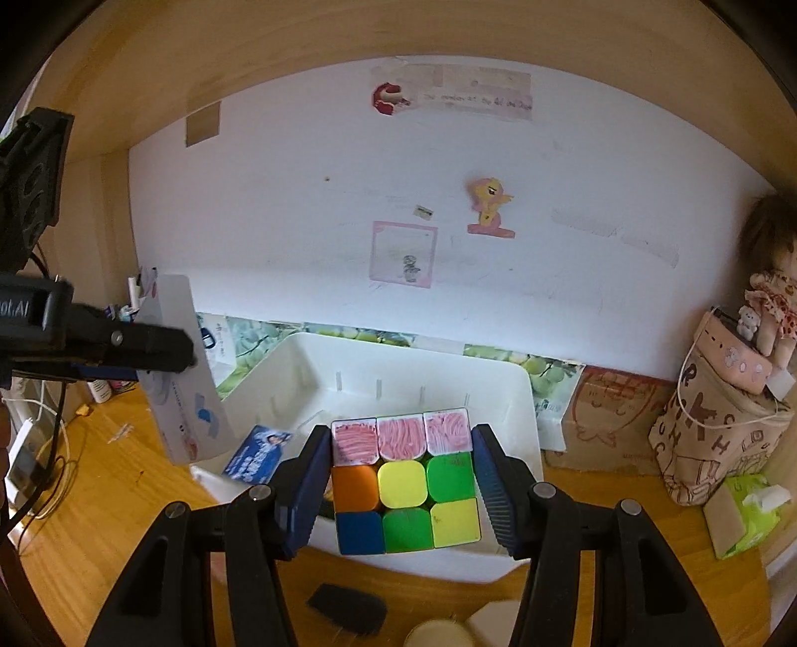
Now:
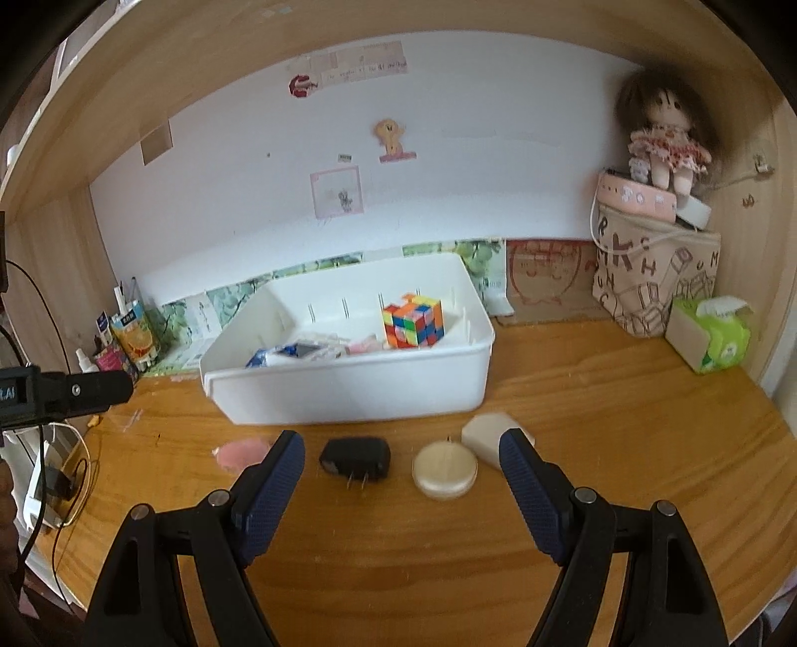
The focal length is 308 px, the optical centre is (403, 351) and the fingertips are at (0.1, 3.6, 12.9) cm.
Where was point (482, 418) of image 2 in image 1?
[494, 608]
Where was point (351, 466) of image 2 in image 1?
[341, 625]
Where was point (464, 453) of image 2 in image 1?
[463, 639]
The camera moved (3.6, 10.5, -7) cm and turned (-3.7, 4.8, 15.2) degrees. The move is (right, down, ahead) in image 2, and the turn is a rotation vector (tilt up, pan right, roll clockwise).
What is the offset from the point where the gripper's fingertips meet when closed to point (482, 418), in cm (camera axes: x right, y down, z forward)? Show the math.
In image 1: (494, 608)
Lens distortion: too large to triangulate
Depth by eye ≈ 25.7 cm
Right of the camera ≈ 6.9 cm
Down from the camera ≈ 5.8 cm
From the fingertips = (right, down, depth) - fingertips = (6.9, 5.8, 25.7) - (0.1, 3.6, 12.9) = (6.8, 2.2, 12.8) cm
Between the fingers? no
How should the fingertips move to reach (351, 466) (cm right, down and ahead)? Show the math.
In image 1: (341, 625)
Lens distortion: too large to triangulate
Depth by eye ≈ 23.8 cm
Right of the camera ≈ -4.3 cm
Down from the camera ≈ 9.4 cm
From the fingertips = (right, down, depth) - fingertips = (-4.3, 9.4, 23.8) - (0.1, 3.6, 12.9) = (-4.4, 5.8, 10.9) cm
Between the fingers? no
